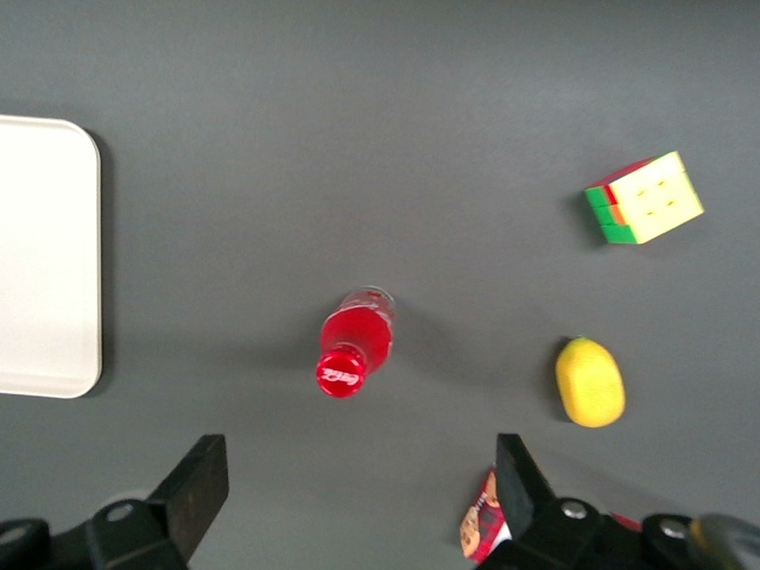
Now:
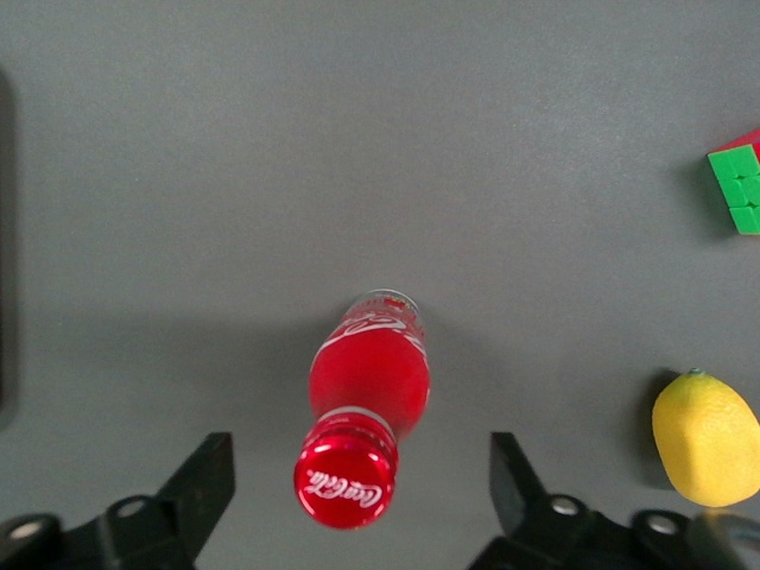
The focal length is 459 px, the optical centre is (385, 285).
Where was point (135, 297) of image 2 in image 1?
[196, 295]
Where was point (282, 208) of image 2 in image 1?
[297, 231]
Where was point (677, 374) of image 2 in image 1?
[572, 340]
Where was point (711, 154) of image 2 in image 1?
[587, 190]
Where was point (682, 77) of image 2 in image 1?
[565, 139]
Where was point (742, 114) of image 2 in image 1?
[606, 163]
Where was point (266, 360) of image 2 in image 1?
[288, 336]
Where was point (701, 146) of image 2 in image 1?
[580, 184]
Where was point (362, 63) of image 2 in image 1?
[350, 133]
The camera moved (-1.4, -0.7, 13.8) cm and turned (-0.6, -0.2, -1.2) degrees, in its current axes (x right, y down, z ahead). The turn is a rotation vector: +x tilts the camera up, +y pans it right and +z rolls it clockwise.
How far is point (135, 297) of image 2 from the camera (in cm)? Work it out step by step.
Same point in image 1: (196, 295)
Lens distortion: small
Corrected for the turn = (196, 295) rotated by (0.6, 0.2, 1.2) degrees = (198, 286)
Disparity in x = 198 - 135 = 63 px
Pixels from centre = 198 - 385 = -187 px
Depth = (focal length * move right - pixels from centre * move ahead) / disparity = (459 * (-1.4) - (-187) * 13.8) / 63 = (-642.6 - (-2580.6)) / 63 = 1938 / 63 = 30.8 cm
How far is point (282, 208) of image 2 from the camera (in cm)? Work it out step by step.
Same point in image 1: (297, 231)
Lens distortion: small
Corrected for the turn = (297, 231) rotated by (0.6, 0.2, 1.2) degrees = (300, 224)
Disparity in x = 300 - 282 = 18 px
Pixels from centre = 300 - 385 = -85 px
Depth = (focal length * move right - pixels from centre * move ahead) / disparity = (459 * (-1.4) - (-85) * 13.8) / 18 = (-642.6 - (-1173)) / 18 = 530.4 / 18 = 29.5 cm
